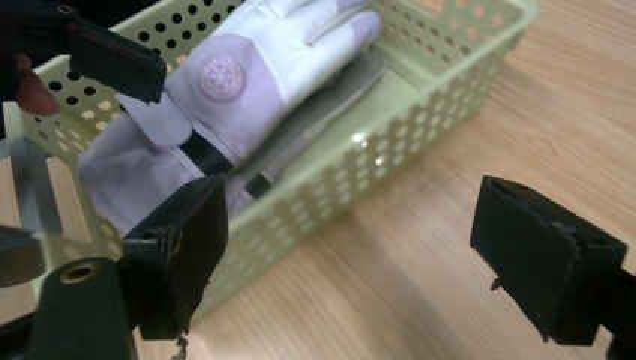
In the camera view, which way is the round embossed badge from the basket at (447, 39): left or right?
left
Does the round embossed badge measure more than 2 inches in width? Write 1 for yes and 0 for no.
0
